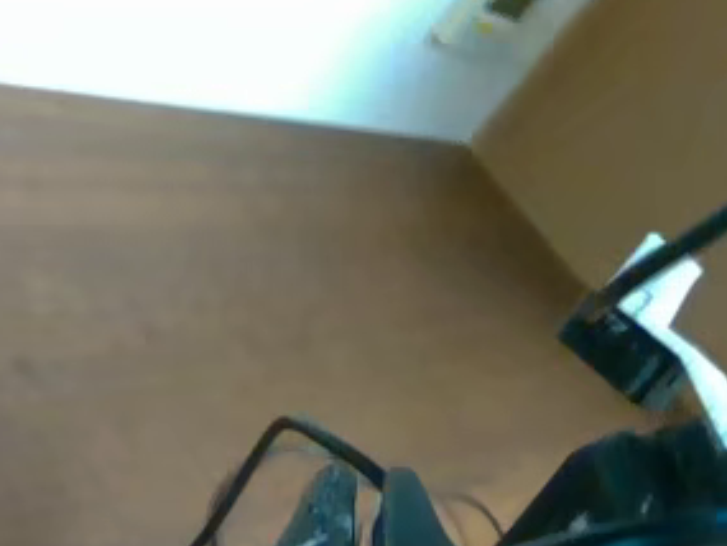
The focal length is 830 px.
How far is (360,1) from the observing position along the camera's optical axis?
0.783 m

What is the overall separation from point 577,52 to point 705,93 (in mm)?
175

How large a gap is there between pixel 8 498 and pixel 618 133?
2.641 feet

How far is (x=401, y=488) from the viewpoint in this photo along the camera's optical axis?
86 millimetres

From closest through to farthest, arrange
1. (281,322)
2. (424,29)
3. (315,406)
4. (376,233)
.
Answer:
(315,406)
(281,322)
(376,233)
(424,29)

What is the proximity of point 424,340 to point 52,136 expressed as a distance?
34.4 cm

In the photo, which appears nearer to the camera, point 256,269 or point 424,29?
point 256,269

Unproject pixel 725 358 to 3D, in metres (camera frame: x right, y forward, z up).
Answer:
(0.406, 0.919, -0.095)

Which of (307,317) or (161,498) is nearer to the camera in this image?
(161,498)

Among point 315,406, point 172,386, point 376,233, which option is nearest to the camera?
point 172,386

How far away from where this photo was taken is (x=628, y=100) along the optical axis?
98.4 cm

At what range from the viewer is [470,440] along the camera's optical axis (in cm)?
66.9

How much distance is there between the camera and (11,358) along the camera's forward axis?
0.468 m

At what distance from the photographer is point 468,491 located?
621 mm

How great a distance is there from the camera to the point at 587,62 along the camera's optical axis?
40.08 inches

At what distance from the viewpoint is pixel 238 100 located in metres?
0.801

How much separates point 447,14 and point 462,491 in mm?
504

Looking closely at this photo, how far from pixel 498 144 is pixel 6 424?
803mm

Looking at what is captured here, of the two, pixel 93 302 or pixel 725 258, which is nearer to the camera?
pixel 93 302

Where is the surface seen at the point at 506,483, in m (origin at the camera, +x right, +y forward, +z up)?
(0.112, 0.656, -0.164)

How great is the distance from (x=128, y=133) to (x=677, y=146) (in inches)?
24.34

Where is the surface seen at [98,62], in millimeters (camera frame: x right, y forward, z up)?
(-215, 671, 172)

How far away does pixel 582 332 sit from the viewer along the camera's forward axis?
29.9cm
